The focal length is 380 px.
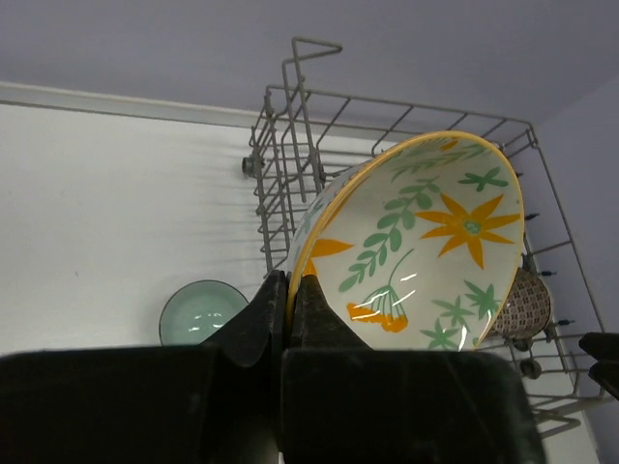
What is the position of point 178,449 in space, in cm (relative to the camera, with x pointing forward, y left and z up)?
(3.2, 1.1, -1.8)

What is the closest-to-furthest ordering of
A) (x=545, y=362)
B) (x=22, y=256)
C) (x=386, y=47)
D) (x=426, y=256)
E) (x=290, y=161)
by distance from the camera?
1. (x=426, y=256)
2. (x=22, y=256)
3. (x=386, y=47)
4. (x=290, y=161)
5. (x=545, y=362)

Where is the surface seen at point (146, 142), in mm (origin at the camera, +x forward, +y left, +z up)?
(565, 249, 142)

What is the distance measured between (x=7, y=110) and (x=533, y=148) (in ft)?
2.729

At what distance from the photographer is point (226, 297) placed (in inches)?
19.25

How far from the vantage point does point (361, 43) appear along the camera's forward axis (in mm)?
536

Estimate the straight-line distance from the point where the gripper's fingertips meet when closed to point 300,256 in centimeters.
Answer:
2.8

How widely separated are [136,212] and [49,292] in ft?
0.474

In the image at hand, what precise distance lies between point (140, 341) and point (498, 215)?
0.448 metres

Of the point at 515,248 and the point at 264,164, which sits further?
the point at 264,164

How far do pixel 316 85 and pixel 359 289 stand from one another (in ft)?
1.611

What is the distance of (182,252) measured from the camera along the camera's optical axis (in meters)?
0.529

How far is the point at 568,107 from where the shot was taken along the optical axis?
758 mm

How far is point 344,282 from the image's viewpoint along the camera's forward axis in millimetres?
191

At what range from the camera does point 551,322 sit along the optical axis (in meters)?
0.677

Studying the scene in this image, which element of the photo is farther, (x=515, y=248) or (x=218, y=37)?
(x=218, y=37)

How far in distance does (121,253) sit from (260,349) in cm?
49.0

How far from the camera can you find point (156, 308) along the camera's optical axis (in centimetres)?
49.3

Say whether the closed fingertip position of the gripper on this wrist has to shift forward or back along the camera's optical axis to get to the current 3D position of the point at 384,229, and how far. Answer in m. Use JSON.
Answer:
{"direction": "forward", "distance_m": 0.041}

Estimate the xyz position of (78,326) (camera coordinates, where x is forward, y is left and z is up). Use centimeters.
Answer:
(45.5, 28.3, -10.8)

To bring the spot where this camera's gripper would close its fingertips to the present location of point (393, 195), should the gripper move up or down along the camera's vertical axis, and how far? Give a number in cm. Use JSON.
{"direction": "up", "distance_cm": 3.6}

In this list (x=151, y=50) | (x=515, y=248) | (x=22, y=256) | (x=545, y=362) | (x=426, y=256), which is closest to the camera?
(x=515, y=248)

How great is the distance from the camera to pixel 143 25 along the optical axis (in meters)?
0.465

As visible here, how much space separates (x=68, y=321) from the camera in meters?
0.452

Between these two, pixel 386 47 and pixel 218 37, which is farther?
pixel 386 47

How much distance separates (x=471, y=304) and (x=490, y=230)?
39 millimetres

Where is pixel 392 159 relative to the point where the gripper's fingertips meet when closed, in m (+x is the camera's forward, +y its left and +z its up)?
(0.002, -0.038, 0.048)
